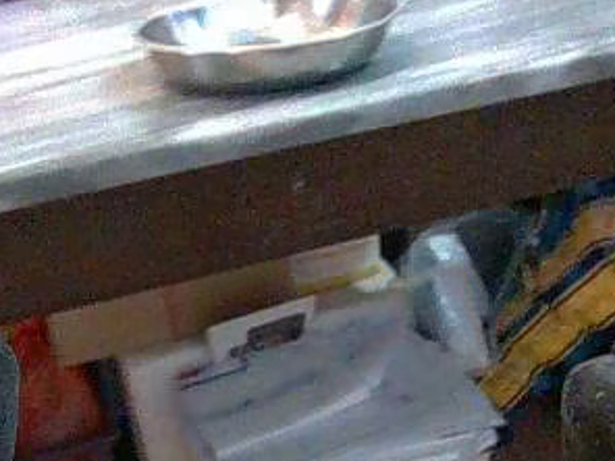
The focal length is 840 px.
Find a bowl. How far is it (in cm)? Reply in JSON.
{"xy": [302, 50], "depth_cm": 42.5}
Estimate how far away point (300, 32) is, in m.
0.523
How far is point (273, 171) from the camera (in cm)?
45.7
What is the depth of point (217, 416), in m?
0.944
